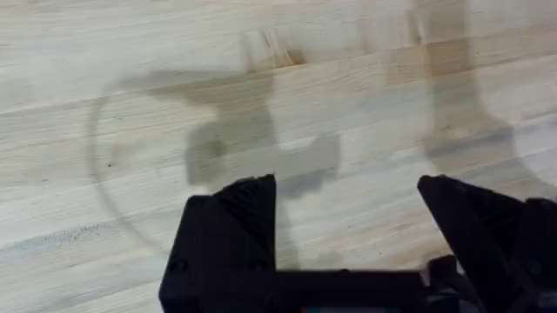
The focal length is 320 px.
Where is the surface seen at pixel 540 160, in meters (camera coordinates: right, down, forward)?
(0.421, 0.001, 0.505)

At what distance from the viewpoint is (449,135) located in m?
0.460

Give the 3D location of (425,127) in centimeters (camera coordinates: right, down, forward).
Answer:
(21.1, -4.6, 44.8)

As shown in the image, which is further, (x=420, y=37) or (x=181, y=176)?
(x=420, y=37)

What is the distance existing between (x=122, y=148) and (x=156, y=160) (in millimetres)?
39

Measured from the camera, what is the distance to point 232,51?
0.373 meters

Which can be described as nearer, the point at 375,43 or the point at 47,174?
the point at 47,174

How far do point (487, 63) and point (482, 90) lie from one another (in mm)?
38

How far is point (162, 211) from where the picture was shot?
38.5cm

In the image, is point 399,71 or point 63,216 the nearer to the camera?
point 63,216

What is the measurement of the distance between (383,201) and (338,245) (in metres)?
0.090

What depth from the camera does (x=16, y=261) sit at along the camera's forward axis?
358 mm

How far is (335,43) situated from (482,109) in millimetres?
249

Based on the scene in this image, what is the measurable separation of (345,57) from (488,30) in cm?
22.2

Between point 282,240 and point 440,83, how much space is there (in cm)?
31.0

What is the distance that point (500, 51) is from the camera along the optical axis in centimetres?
45.7

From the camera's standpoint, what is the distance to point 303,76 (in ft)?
1.302

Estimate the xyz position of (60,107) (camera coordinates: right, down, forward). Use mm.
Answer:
(-233, -57, 342)

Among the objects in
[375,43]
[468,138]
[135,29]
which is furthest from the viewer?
[468,138]

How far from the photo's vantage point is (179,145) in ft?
1.235

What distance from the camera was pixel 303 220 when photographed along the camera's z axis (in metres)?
0.429

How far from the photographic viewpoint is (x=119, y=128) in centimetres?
35.9

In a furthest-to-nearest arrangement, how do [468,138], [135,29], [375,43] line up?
1. [468,138]
2. [375,43]
3. [135,29]
